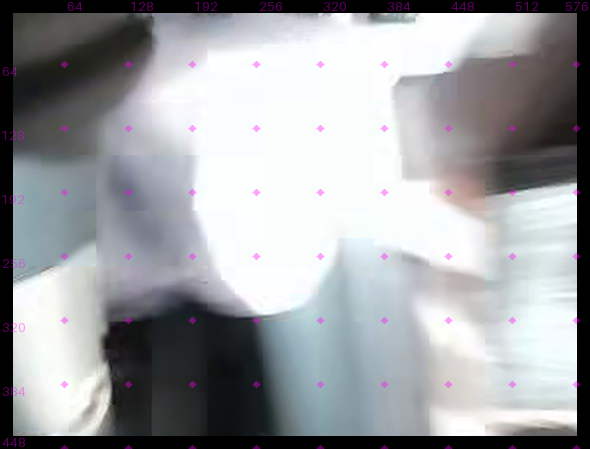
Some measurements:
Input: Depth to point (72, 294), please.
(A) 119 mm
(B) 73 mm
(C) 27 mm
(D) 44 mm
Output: (B) 73 mm
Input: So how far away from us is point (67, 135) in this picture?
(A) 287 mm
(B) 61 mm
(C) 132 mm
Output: (B) 61 mm
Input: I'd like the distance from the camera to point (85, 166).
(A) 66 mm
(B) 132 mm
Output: (A) 66 mm
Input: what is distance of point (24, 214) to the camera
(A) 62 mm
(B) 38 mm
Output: (A) 62 mm
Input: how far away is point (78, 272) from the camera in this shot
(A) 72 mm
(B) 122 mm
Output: (A) 72 mm
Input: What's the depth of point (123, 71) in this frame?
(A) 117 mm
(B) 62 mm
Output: (B) 62 mm
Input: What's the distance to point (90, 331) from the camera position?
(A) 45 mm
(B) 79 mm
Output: (B) 79 mm
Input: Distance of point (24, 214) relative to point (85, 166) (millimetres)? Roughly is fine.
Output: 9 mm
